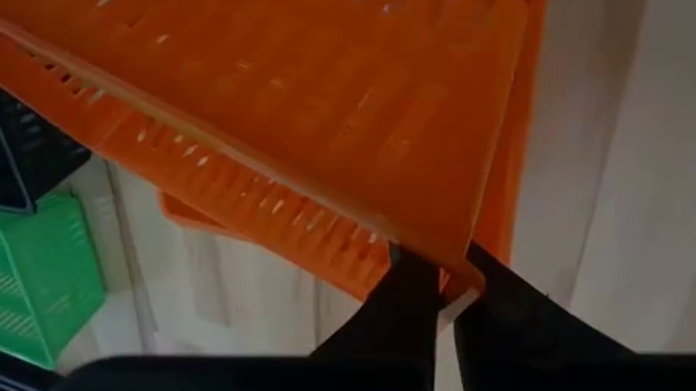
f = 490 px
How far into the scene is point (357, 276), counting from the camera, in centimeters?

17.1 centimeters.

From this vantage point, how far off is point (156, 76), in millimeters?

87 millimeters.

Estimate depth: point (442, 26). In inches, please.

3.6 inches.

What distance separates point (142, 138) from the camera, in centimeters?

19.1 centimeters.

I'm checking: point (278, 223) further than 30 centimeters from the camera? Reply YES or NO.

NO.

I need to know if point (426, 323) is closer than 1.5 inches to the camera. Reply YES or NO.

NO.

